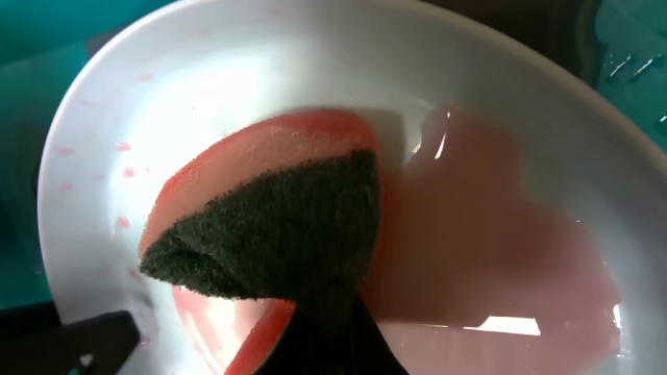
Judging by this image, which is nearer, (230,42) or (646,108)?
(646,108)

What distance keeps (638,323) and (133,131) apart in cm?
14.5

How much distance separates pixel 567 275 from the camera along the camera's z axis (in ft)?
0.260

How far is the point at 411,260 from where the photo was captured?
0.090m

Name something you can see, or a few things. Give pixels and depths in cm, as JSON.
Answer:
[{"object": "red sponge", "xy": [270, 225], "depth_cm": 8.4}]

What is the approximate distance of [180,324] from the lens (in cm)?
12.9

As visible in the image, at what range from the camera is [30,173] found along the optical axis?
142mm

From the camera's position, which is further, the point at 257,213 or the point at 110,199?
the point at 110,199

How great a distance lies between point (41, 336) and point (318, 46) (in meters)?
0.121

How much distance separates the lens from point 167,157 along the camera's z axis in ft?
0.359

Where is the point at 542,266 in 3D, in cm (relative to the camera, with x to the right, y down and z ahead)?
(5.1, 1.9, 8.1)

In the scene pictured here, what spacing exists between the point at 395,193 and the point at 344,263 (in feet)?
0.073

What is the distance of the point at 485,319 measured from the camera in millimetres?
90

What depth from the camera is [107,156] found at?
4.51 inches

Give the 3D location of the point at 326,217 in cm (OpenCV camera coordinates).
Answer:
(-0.1, 0.7, 8.1)

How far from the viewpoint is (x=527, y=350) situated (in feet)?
0.289

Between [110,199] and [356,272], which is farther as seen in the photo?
[110,199]

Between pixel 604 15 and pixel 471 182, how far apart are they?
40 mm
